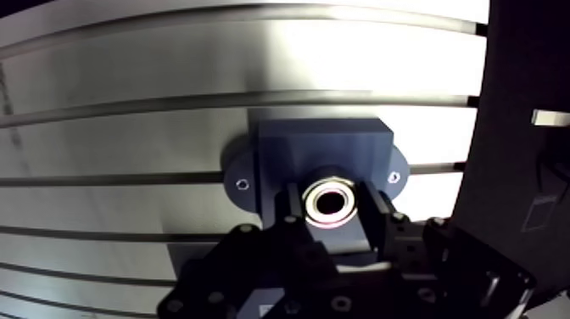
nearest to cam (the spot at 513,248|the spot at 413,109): the spot at 413,109
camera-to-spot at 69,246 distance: 22.8cm
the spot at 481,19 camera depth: 16.3cm
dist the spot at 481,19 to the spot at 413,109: 7.9cm
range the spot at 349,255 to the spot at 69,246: 23.0cm
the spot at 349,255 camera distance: 23.9cm
